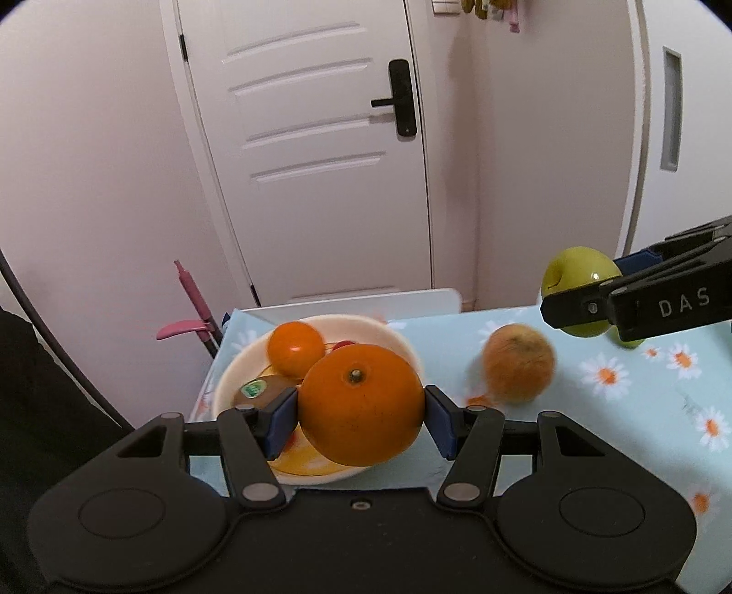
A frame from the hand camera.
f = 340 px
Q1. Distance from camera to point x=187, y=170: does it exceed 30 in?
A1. yes

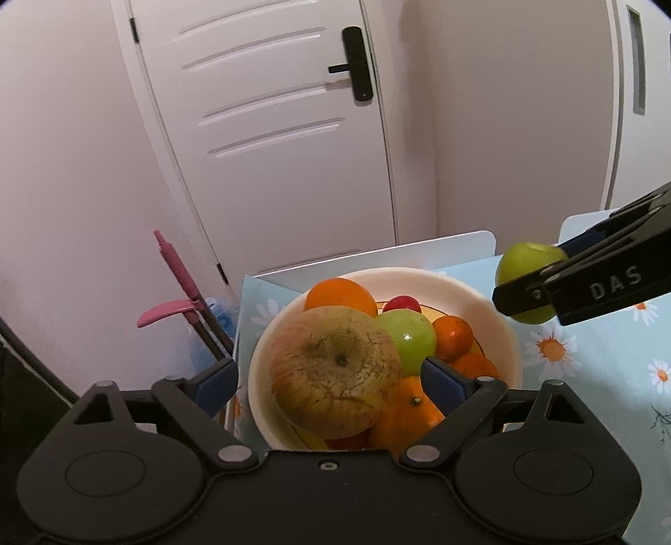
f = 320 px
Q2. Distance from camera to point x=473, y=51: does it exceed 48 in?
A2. no

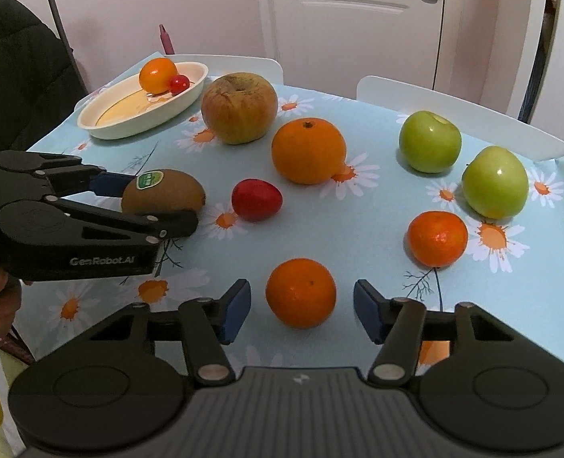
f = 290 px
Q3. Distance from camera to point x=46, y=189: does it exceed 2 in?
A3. yes

